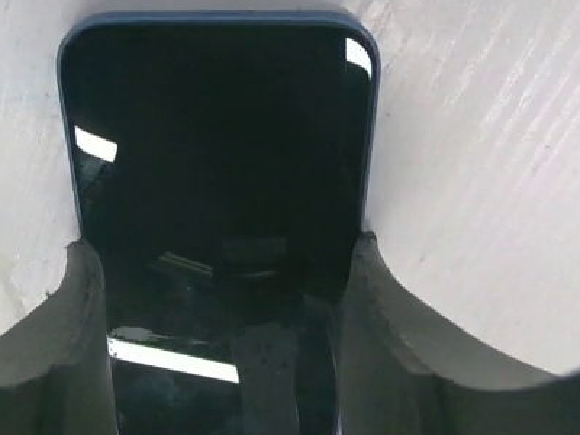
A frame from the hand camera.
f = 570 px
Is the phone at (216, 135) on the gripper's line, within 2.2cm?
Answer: no
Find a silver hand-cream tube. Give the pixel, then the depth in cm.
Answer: no silver hand-cream tube in this image
